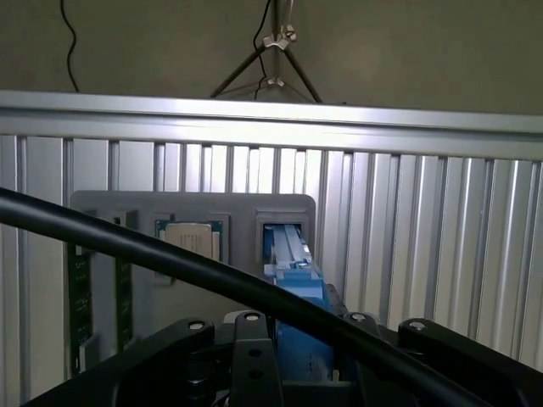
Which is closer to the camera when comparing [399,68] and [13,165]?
[13,165]

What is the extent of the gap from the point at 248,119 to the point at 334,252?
0.135 meters

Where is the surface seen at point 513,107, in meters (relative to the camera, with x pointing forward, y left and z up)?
(1.134, -0.834, 0.344)

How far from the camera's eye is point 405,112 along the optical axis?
0.281 m

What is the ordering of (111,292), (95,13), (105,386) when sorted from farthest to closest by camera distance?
(95,13) > (111,292) > (105,386)

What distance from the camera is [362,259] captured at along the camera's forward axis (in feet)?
0.948

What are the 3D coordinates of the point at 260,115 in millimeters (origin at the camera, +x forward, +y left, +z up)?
(281, 9, 77)

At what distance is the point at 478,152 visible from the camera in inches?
11.19

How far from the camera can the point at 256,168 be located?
0.932 feet

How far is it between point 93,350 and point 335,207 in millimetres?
236

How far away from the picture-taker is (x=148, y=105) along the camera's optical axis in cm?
27.9

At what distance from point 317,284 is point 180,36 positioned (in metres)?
1.196

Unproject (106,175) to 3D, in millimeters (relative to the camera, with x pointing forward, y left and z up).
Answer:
(282, 140, 27)

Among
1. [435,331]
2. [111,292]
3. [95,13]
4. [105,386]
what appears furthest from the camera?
[95,13]

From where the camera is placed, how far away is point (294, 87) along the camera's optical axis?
1.045 metres

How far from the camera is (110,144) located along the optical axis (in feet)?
0.930

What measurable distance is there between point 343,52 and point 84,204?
1075 mm

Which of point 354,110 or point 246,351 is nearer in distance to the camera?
point 246,351

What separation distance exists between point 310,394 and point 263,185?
21.4 cm

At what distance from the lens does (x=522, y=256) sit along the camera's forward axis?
29.0 cm

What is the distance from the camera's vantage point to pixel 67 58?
1.102 m

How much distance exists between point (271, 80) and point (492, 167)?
849mm

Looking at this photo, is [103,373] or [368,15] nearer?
[103,373]
